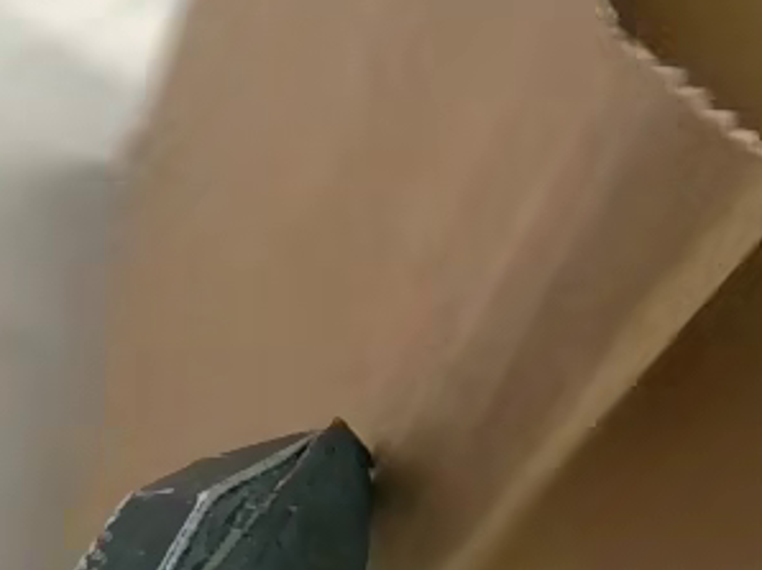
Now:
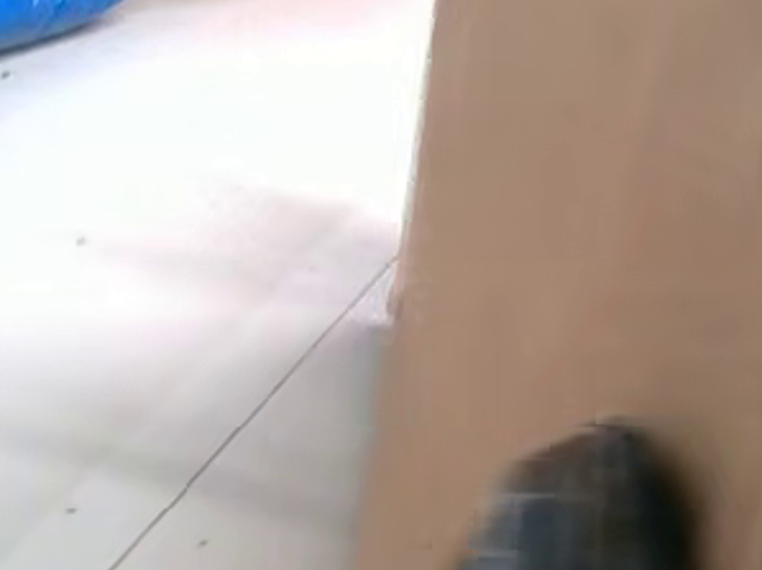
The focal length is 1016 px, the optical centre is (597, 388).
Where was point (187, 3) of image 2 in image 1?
out of view
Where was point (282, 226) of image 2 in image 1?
out of view
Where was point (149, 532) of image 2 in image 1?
out of view
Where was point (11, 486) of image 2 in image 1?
out of view
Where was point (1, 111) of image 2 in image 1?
out of view
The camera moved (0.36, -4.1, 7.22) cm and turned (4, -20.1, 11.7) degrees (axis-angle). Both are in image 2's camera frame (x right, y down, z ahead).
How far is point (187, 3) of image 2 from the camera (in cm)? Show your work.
In image 1: out of view, so can't triangulate
Depth ≈ 45.4 cm
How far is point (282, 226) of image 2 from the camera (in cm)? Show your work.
In image 1: out of view, so can't triangulate
Depth ≈ 31.1 cm
